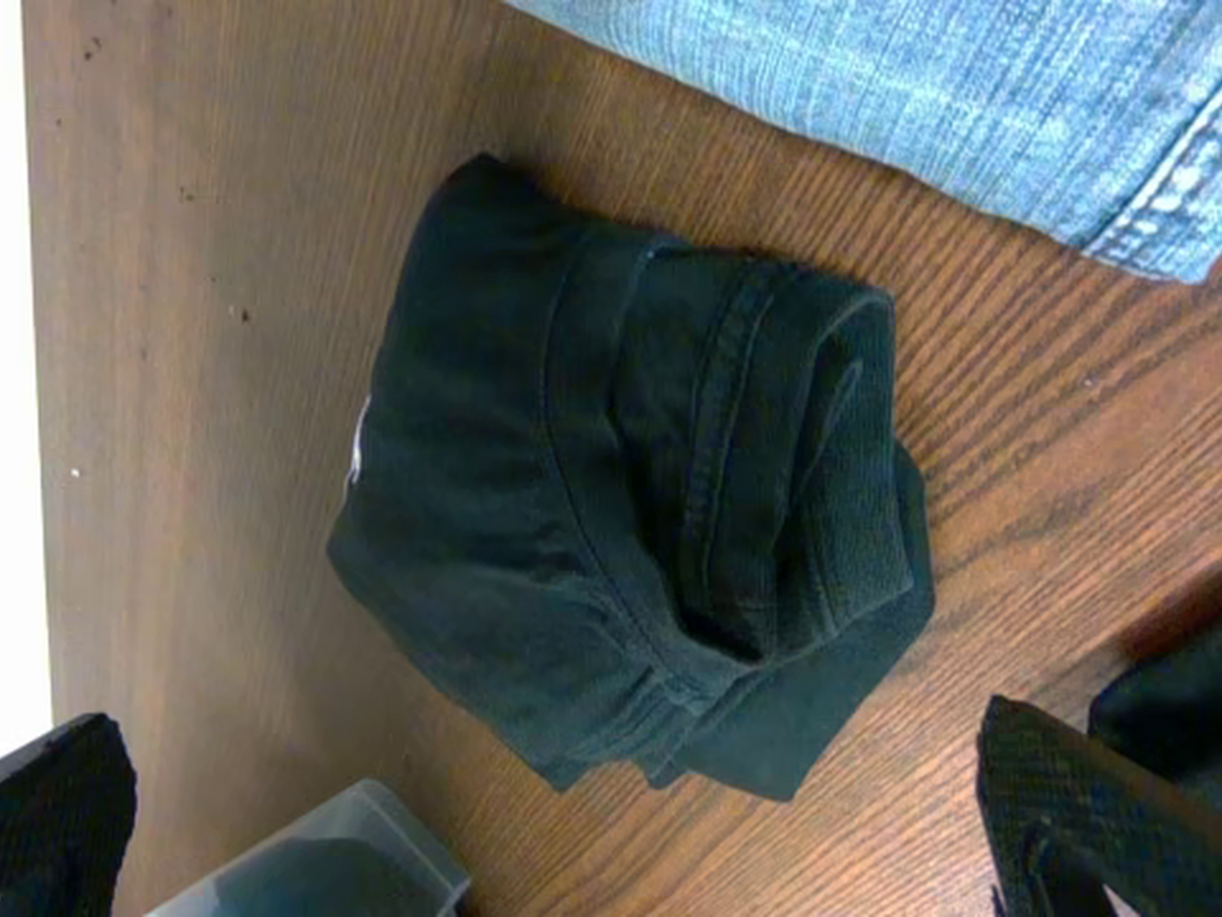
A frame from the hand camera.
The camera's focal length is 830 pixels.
Identify whichever of the black cloth at pixel <1218, 714> and the blue garment at pixel <1108, 118> lies farther from the camera.

The black cloth is the more distant one.

Tell me the distance between the camera and the black garment at pixel <627, 538>. (in inches)

Depth: 7.4 inches.

Before the grasp: does the black garment at pixel <627, 538> fit within a 9.5 inches grip aperture?

Yes

